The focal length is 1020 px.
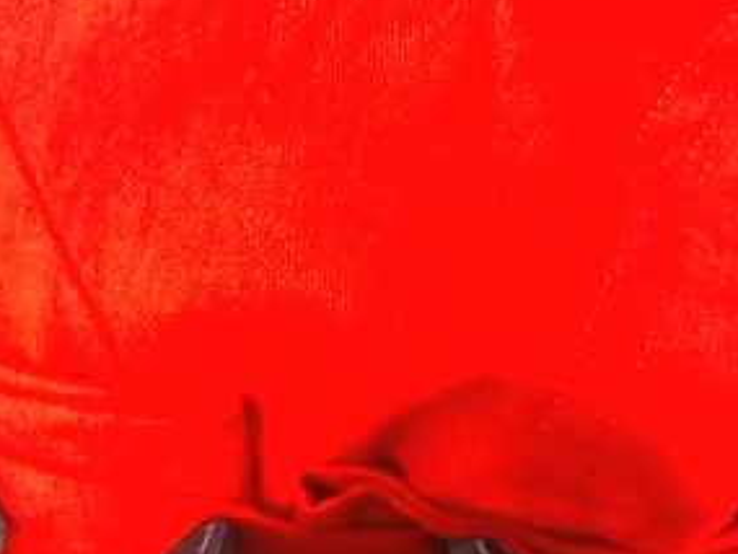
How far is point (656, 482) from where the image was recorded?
124mm

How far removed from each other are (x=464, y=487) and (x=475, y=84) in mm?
51

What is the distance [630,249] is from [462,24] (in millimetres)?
34

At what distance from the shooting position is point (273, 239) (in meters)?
0.14

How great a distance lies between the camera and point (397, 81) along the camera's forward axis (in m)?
0.13

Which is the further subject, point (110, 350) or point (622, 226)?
point (110, 350)

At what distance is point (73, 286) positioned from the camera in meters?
0.15

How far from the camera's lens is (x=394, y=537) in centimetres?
13.9

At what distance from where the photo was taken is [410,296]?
0.13 meters

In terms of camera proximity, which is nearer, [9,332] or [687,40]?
[687,40]

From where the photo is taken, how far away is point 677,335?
12.2 cm

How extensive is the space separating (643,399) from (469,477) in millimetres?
24

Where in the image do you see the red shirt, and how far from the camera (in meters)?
(353, 130), 0.134 meters

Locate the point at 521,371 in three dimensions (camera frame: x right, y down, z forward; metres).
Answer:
(0.019, 0.012, 0.129)

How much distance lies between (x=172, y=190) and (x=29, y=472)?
0.05m

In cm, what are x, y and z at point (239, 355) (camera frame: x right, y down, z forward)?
(-1.8, 1.1, 13.9)

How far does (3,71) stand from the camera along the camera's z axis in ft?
0.49
